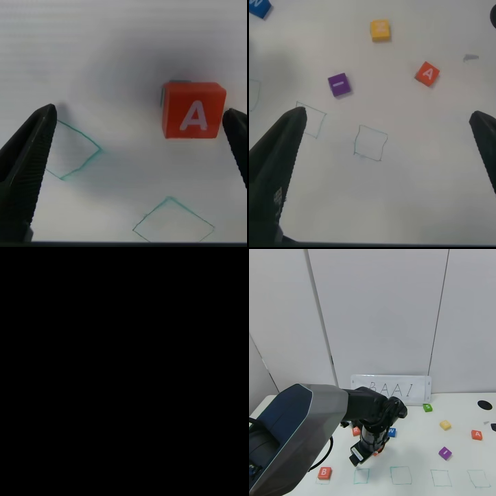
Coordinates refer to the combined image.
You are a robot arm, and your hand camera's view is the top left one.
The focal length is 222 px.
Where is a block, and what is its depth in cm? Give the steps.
Location: (193, 109)
Endpoints: (194, 82), (194, 138)
Size in the image = 138 − 82 = 56 px
Actual size ≈ 3.1 cm
Depth = focal length × actual size ÷ size in the image = 222 × 3.1 ÷ 56 = 12.3 cm
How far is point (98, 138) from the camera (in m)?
0.144
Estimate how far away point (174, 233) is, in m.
0.186
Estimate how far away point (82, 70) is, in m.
0.125
